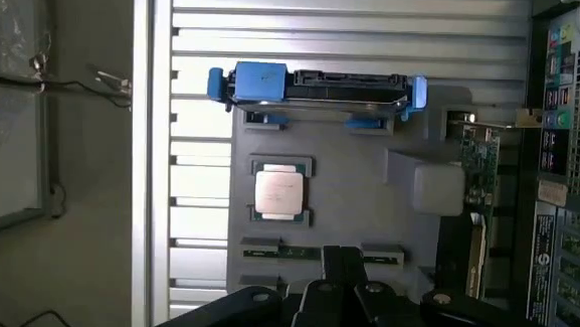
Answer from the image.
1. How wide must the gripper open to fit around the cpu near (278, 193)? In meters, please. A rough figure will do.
About 0.04 m
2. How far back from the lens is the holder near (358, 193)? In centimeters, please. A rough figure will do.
About 36 cm
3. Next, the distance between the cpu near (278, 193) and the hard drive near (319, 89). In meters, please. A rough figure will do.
About 0.16 m
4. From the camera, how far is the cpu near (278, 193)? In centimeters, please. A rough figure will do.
About 35 cm
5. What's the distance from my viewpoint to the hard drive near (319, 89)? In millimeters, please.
About 214 mm
